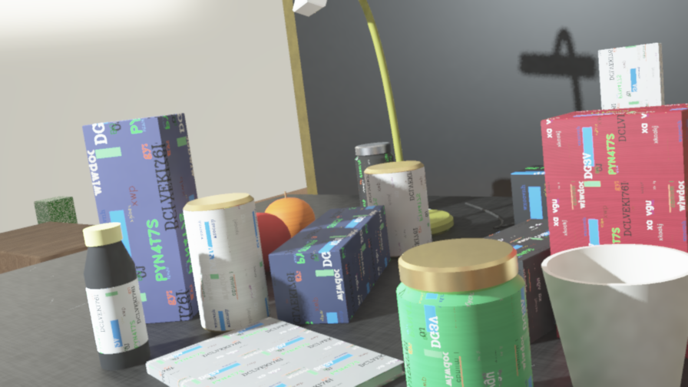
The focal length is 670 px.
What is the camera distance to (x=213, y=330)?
617mm

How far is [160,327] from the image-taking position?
2.162 ft

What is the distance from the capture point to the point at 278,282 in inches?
24.22

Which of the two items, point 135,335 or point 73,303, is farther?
point 73,303

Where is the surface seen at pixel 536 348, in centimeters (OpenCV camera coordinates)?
(14.4, 11.7, 50.1)

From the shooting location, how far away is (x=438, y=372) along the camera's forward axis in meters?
0.369

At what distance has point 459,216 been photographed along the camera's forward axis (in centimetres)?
100.3

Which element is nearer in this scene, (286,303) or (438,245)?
(438,245)

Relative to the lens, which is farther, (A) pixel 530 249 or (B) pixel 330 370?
(A) pixel 530 249

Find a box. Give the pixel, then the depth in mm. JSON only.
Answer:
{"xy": [330, 266], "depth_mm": 599}

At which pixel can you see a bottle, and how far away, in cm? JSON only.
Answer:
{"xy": [114, 299], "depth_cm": 55.4}

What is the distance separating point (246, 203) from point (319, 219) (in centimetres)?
15.4

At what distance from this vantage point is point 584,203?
0.481 m

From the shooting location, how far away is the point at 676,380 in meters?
0.403

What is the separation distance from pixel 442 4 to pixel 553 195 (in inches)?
32.43

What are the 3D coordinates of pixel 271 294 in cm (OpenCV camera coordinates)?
(-7.9, 11.0, 72.4)

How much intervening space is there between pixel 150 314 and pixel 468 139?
29.97 inches

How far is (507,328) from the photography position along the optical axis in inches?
14.32

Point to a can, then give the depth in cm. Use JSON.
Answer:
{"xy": [226, 261], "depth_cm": 60.3}

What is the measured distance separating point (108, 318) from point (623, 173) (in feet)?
1.366
